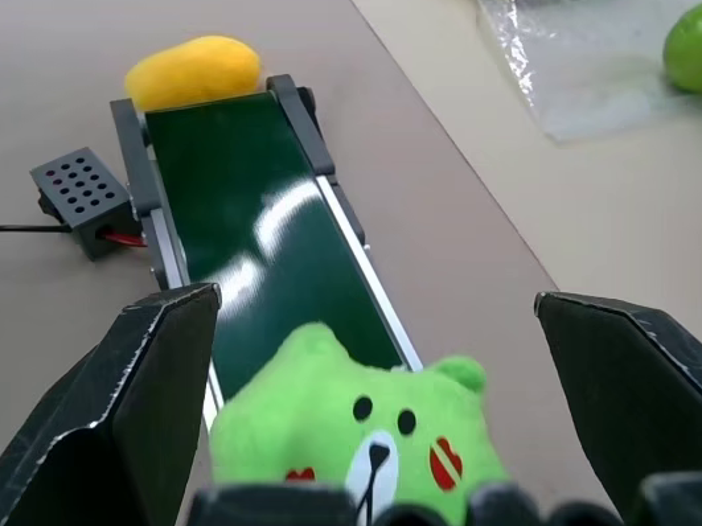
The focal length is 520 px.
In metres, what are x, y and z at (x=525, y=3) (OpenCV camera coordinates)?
(0.171, -0.255, 0.520)

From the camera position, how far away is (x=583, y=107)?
0.446 m

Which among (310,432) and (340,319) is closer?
(310,432)

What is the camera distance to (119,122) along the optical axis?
0.965 feet

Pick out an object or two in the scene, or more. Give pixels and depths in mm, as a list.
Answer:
- toy [362, 450]: 161 mm

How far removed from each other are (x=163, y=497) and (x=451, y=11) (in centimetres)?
55.0

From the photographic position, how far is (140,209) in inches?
10.38

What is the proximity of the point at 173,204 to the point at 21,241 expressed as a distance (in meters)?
0.118

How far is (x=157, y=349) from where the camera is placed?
0.069 metres

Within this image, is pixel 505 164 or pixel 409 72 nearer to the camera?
pixel 505 164

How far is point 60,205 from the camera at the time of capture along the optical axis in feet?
0.974

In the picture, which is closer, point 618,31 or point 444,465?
point 444,465

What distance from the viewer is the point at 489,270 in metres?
0.335

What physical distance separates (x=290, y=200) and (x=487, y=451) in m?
0.161

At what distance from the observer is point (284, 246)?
0.846 ft

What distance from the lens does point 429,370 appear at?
197 mm

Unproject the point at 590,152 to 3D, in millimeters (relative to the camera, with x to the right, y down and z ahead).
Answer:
(188, -87, 416)

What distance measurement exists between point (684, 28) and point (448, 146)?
23.7cm
